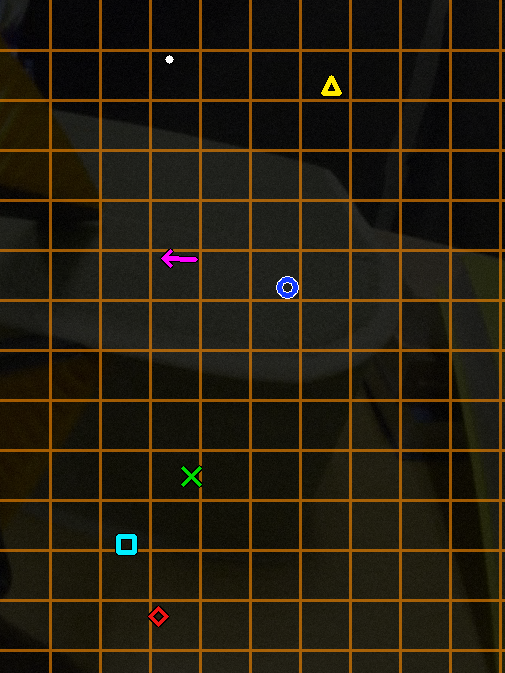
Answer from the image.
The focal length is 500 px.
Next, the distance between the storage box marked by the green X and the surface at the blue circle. Roughly 91 millimetres.
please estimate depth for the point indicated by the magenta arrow Roughly 143 millimetres.
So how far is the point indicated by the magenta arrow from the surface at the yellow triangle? Roughly 948 millimetres.
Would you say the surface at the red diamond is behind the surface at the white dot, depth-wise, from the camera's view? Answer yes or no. No.
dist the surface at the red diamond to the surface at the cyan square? Roughly 44 millimetres.
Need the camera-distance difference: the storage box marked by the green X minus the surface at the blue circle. Roughly 44 millimetres.
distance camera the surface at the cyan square Roughly 229 millimetres.
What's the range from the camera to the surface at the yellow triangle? Roughly 923 millimetres.
